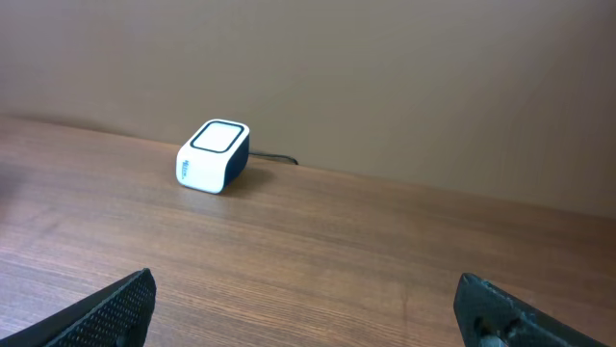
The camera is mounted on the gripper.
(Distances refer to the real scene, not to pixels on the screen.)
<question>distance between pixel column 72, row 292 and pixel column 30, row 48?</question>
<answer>24.8 in</answer>
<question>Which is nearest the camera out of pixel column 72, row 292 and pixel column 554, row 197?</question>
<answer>pixel column 72, row 292</answer>
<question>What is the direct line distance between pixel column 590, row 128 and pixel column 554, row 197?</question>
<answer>5.3 in</answer>
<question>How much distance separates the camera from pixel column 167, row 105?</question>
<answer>25.9 in</answer>
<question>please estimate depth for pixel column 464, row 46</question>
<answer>20.0 in</answer>
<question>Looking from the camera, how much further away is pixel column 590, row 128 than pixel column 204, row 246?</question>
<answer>5.3 in</answer>
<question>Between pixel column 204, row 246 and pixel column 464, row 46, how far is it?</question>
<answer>19.7 in</answer>
